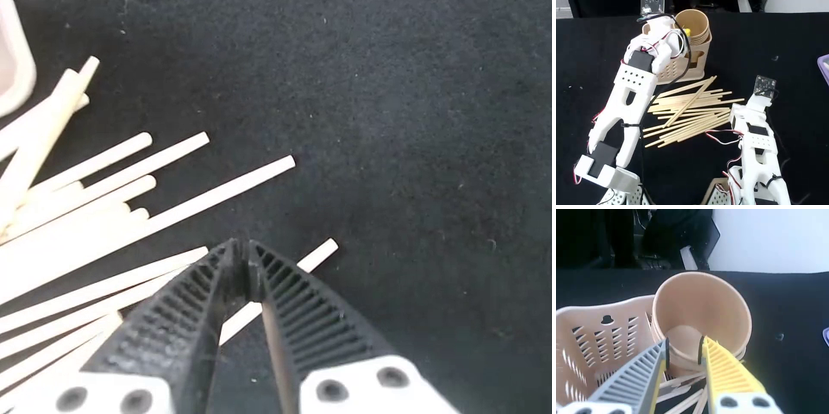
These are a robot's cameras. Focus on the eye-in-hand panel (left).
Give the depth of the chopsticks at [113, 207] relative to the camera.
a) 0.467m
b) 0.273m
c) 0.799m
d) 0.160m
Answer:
d)
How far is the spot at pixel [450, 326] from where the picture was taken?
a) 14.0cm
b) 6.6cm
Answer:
a)
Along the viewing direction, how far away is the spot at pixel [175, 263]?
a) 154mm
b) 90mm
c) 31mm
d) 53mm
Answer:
a)
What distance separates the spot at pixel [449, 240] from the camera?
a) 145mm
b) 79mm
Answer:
a)
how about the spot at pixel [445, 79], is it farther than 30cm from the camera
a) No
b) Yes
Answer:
a)
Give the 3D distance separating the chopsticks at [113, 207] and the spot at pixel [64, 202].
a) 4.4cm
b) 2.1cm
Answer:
b)
